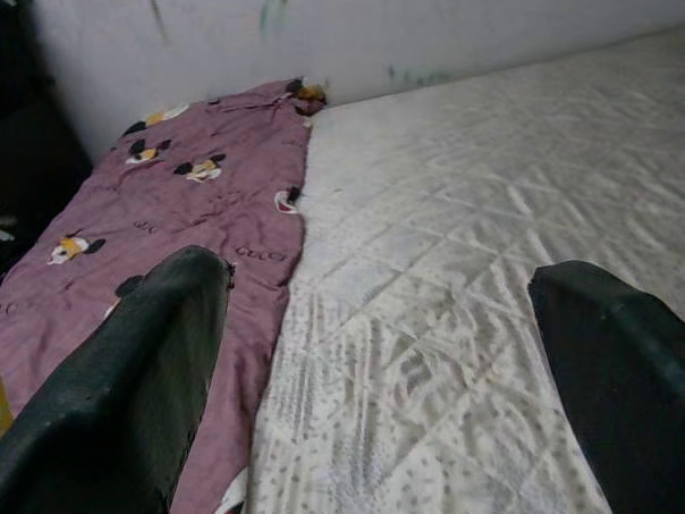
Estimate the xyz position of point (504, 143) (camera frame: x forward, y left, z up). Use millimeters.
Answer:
(926, -328, 229)

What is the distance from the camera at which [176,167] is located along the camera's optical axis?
1.14 metres

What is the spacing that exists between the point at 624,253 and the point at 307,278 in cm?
44.8

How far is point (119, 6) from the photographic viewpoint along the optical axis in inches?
47.73

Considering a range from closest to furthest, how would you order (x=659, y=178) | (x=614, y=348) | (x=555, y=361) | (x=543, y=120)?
(x=614, y=348)
(x=555, y=361)
(x=659, y=178)
(x=543, y=120)

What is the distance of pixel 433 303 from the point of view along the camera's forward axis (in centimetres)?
61.9

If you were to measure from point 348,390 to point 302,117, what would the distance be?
89.8cm

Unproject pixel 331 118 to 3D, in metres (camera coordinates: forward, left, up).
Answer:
(1.259, 0.029, 0.379)

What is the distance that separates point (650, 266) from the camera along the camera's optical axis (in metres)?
0.58

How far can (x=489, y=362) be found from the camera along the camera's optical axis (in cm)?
52.5

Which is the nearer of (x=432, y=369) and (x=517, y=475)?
(x=517, y=475)

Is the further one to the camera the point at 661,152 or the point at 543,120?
the point at 543,120

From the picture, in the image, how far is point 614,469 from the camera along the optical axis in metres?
0.08

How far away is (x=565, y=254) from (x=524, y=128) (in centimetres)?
42.6

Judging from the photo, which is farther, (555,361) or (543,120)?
(543,120)

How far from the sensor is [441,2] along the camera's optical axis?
47.05 inches

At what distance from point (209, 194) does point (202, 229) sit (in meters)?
0.14

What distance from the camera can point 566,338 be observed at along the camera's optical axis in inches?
3.53

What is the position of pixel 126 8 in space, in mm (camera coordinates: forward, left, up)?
(1216, 573, 659)

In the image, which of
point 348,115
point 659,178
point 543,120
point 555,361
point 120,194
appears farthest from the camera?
point 348,115

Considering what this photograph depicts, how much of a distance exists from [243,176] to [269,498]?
728mm

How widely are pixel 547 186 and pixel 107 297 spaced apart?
2.536 feet

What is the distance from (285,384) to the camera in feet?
1.87
